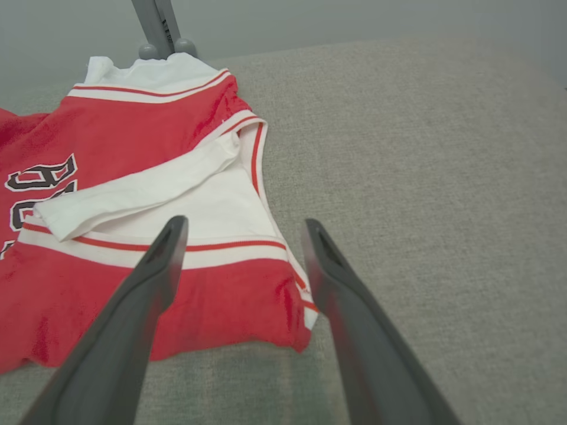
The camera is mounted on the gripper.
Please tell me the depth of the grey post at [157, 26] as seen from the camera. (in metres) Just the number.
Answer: 0.49
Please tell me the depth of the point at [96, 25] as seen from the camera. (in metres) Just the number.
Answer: 0.46
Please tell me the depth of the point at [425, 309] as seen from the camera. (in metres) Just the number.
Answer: 0.17
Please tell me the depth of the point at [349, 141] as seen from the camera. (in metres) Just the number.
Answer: 0.22
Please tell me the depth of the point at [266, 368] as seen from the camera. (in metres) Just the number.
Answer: 0.15
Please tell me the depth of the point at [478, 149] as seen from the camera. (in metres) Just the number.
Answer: 0.22
